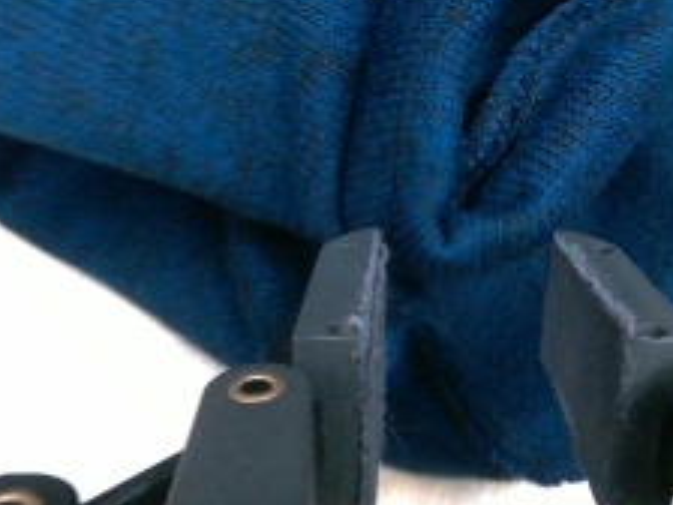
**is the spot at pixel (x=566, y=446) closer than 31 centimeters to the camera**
yes

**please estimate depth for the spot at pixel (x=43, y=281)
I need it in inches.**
approx. 6.6 inches

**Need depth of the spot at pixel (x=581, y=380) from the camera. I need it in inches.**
approx. 3.3 inches

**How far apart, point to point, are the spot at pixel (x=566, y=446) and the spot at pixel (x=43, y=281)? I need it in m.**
approx. 0.128 meters

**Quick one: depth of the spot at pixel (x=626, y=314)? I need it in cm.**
approx. 7.5 centimeters

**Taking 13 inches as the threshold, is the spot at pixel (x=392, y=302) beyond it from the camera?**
no

